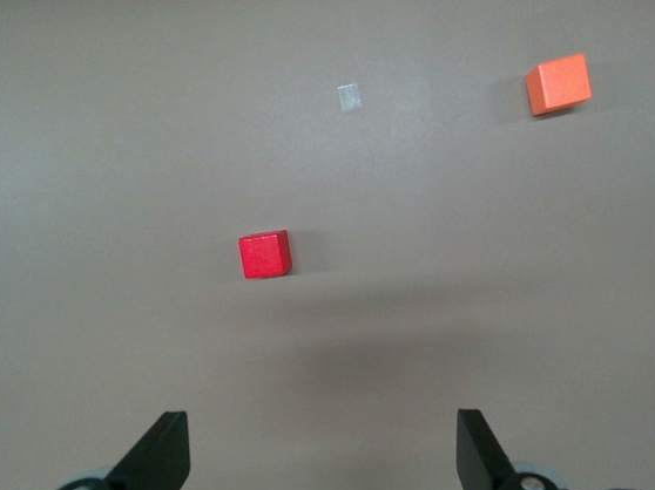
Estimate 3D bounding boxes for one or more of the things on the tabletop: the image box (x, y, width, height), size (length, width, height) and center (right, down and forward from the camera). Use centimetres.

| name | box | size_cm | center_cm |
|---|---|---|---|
| orange cube | [526, 54, 66, 62] | [5.7, 5.2, 4.3] | [25.4, -17.7, 49.6] |
| red cube | [238, 230, 54, 49] | [5.2, 5.1, 4.6] | [-7.2, 1.0, 55.7] |

